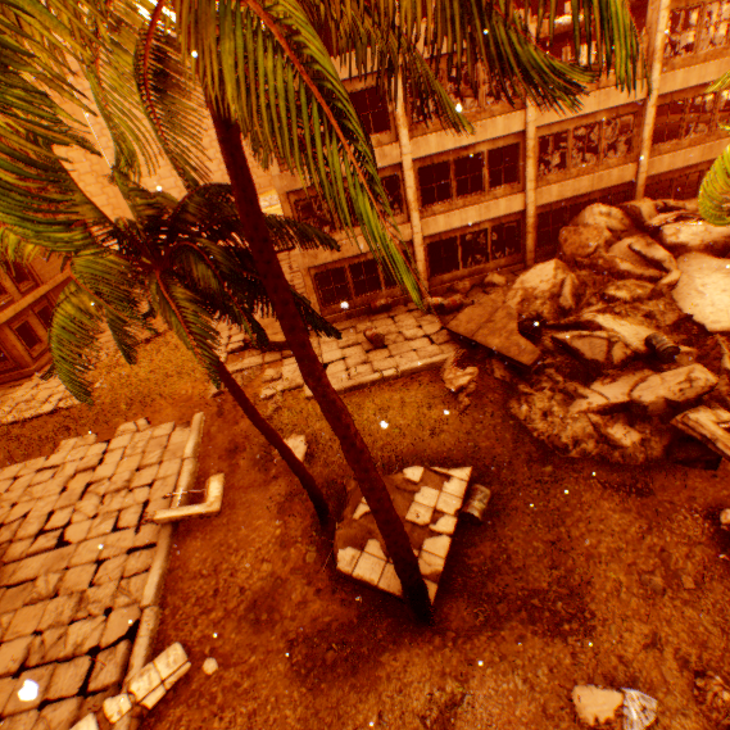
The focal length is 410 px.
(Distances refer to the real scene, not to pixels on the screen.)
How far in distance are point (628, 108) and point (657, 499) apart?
616 inches

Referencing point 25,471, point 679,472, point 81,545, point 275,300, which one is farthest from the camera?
point 25,471

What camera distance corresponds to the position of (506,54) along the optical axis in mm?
4557

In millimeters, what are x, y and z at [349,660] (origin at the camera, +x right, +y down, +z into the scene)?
(-290, 5406, 7477)

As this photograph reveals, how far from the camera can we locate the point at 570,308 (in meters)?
14.4

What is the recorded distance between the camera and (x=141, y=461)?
1410cm

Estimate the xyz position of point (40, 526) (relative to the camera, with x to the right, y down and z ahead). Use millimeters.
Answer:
(-9969, 4971, 12355)

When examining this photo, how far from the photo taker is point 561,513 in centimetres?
939

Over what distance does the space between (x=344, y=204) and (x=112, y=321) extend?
5.08 meters

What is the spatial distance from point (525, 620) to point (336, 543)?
3907 mm

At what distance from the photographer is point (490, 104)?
1570 centimetres

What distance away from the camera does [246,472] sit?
42.3 feet

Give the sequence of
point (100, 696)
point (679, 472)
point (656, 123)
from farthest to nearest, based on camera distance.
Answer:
1. point (656, 123)
2. point (679, 472)
3. point (100, 696)

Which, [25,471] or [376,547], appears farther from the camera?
[25,471]

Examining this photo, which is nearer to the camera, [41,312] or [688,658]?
[688,658]

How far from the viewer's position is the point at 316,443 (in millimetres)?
12512

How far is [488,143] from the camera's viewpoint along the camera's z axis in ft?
53.4

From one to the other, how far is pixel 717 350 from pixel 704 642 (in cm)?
810

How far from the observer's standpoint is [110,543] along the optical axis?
37.0 ft

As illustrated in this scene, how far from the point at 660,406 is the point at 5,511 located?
19.9 metres

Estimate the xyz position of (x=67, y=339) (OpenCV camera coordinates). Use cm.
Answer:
(-377, -32, 511)

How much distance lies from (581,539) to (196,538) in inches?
371

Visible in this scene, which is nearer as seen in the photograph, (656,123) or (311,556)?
(311,556)
